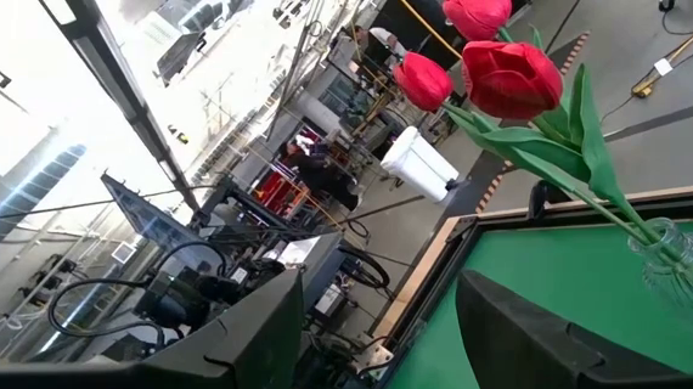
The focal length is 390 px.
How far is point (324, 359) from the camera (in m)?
0.636
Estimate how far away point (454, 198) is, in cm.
338.5
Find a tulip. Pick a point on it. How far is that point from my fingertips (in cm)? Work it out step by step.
Where the fingertips would meet: at (381, 287), depth ≈ 10.9 cm
Tulip: at (421, 78), depth ≈ 28.4 cm
Forward = object depth - fingertip depth = 28.4 - 10.9 = 17.5 cm
Right of the fingertips ≈ 4.6 cm
Down from the fingertips ≈ -12.2 cm
Straight-line distance = √(forward² + right² + down²) = √(17.5² + 4.6² + (-12.2)²) = 21.8 cm
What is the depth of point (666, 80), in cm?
201.2
